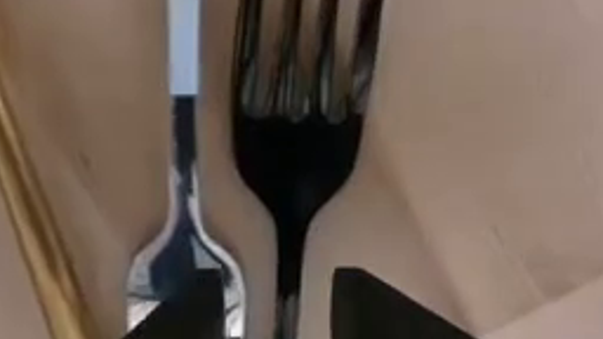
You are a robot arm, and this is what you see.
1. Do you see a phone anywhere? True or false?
false
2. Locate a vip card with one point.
not visible
3. At which pixel can you see the black-tined fork, and how far away, in metres?
<297, 111>, 0.120m
